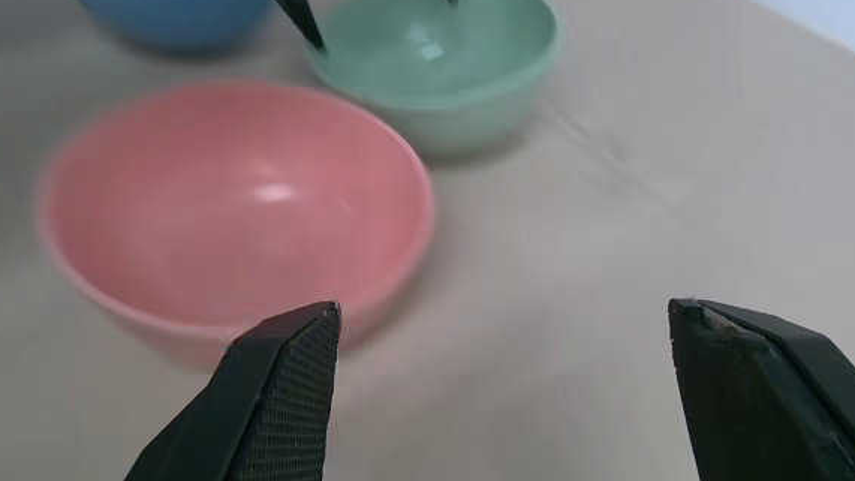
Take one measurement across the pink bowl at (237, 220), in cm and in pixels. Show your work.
True size ≈ 13.5 cm
Edges: (51, 254), (431, 186)
Size in the image = √((431 − 51)² + (254 − 186)²) = 386 px
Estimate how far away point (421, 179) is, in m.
0.248
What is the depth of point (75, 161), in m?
0.211
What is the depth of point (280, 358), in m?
0.074
